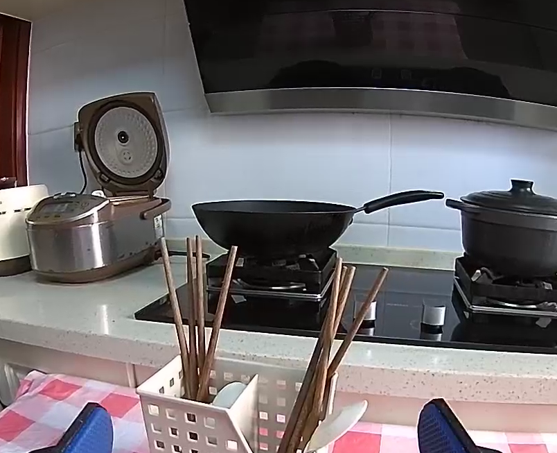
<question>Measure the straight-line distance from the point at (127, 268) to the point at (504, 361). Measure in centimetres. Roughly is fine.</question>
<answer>Just about 78 cm.</answer>
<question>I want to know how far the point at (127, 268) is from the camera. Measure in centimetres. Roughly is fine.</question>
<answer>The point at (127, 268) sits about 92 cm away.</answer>
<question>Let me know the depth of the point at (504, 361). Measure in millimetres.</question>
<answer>470 mm or so.</answer>
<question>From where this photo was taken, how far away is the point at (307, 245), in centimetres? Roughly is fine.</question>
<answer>73 cm.</answer>
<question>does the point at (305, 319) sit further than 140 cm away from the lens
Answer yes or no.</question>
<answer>No.</answer>
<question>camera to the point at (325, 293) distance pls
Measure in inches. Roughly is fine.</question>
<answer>The depth is 29 in.</answer>
